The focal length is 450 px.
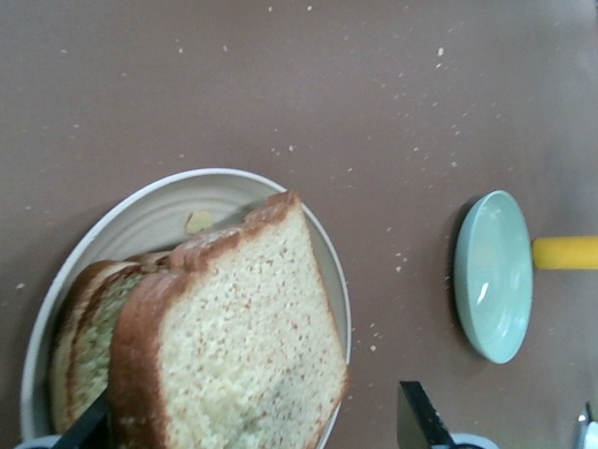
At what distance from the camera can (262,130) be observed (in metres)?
0.30

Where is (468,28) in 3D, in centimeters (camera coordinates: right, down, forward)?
(21.2, -24.6, 55.4)

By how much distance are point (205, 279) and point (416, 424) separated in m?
0.09

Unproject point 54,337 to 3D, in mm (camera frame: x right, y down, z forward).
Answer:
(-103, 47, 185)

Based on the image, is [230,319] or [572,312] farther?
[572,312]

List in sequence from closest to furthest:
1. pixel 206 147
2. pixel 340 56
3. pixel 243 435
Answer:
pixel 243 435, pixel 206 147, pixel 340 56

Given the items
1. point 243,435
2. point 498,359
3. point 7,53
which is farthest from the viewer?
point 498,359

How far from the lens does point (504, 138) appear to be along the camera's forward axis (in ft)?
2.04

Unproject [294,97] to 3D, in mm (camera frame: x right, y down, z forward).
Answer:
(-3, -92, 322)

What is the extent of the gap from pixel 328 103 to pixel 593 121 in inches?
40.76

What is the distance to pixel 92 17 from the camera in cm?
22.0

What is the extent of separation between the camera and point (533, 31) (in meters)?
0.75

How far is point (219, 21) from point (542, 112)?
678 millimetres

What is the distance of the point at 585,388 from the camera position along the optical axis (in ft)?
2.92

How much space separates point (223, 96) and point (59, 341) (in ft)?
0.55

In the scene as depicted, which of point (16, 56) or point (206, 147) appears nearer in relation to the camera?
point (16, 56)

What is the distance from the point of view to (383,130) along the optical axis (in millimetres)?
403

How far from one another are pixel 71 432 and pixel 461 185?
0.48 m

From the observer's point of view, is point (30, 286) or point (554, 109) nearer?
point (30, 286)

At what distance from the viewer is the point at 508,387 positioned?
59.0cm

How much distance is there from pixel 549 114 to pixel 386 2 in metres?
0.52

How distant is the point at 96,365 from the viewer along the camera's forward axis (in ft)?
0.62

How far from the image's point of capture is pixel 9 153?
0.19 metres
